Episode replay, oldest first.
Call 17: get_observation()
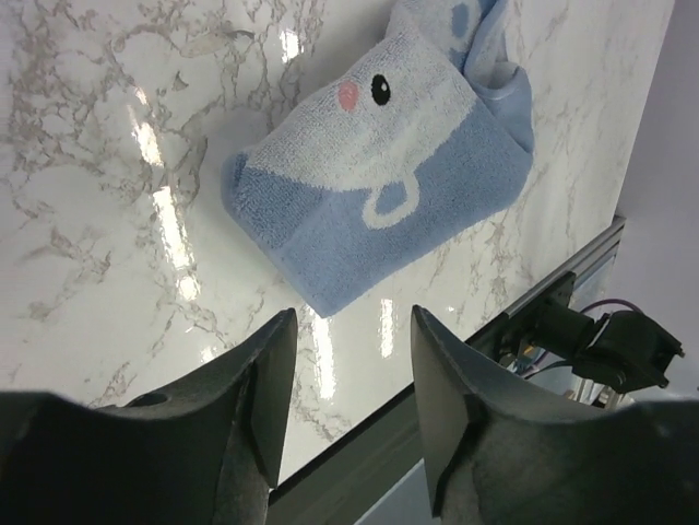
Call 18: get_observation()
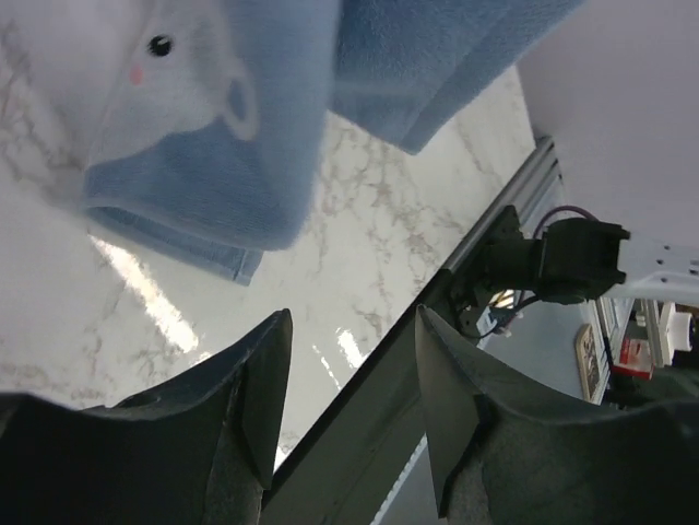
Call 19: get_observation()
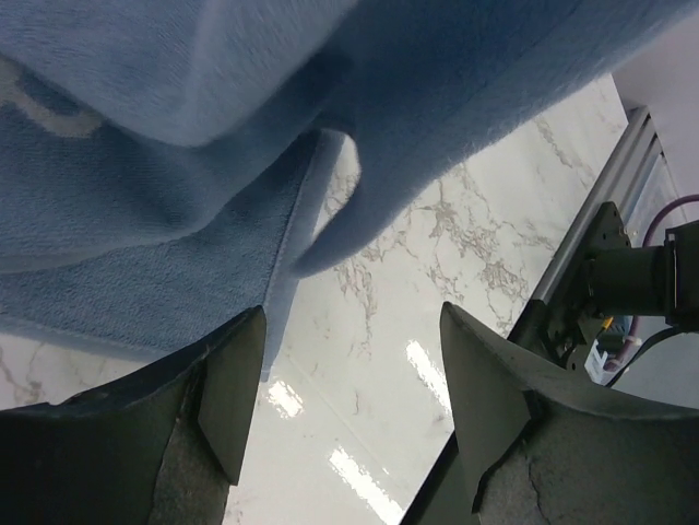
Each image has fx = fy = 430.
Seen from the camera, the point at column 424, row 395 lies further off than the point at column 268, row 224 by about 60 millimetres.
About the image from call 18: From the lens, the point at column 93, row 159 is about 225 millimetres away.
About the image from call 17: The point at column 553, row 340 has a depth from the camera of 535 millimetres.
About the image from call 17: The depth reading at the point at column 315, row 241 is 215 millimetres.
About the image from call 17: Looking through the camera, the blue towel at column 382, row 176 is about 223 millimetres away.
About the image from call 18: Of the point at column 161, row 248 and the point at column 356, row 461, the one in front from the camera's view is the point at column 161, row 248.
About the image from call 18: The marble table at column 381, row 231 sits 408 millimetres from the camera.
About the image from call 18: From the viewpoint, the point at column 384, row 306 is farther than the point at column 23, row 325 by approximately 199 millimetres.
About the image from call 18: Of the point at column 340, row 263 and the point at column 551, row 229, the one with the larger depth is the point at column 551, row 229.
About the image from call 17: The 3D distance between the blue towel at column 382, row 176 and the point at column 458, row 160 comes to 55 millimetres.
